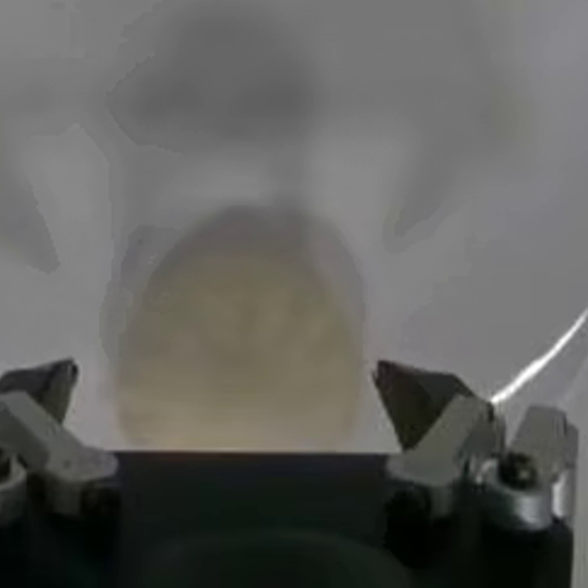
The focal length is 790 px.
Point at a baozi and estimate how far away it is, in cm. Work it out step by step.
Location: (235, 327)
Edge pixels: (114, 344), (361, 344)
Span in the image = 361 − 114 = 247 px
True span ≈ 8.6 cm
Distance from the camera = focal length × true span / span in the image = 790 × 8.6 / 247 = 27.5 cm
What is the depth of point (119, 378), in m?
0.27
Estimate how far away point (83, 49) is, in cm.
26.9
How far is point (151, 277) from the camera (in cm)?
27.2
